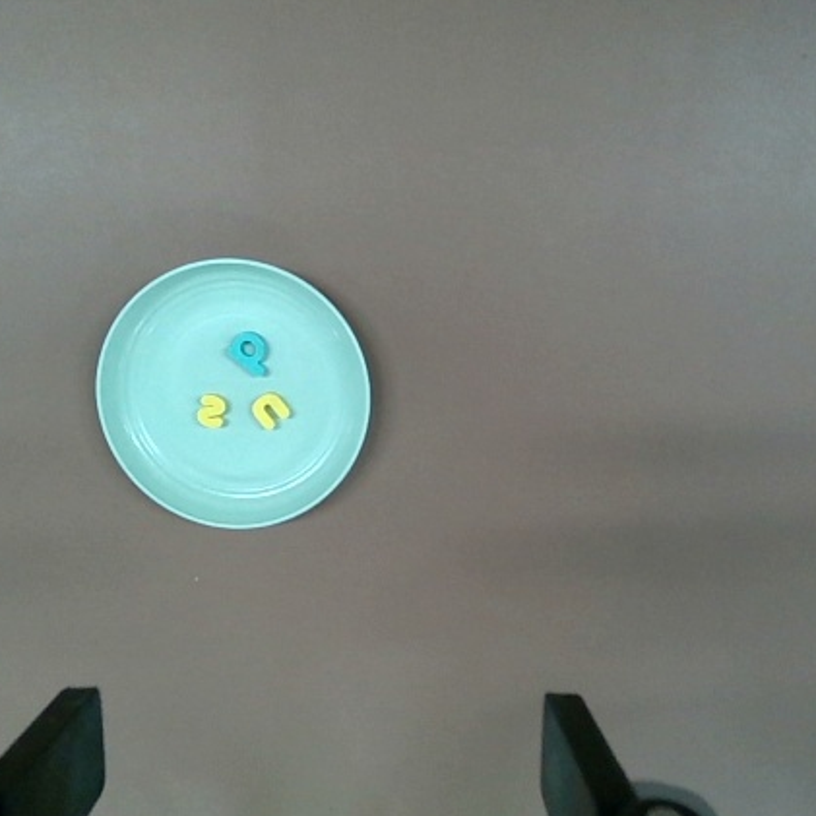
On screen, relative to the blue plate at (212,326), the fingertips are lower.
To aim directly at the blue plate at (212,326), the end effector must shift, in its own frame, up.
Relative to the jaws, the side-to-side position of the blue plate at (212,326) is 11 cm to the left.
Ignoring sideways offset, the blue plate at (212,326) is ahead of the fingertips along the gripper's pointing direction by 40 cm.
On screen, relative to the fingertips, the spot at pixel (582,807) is lower.
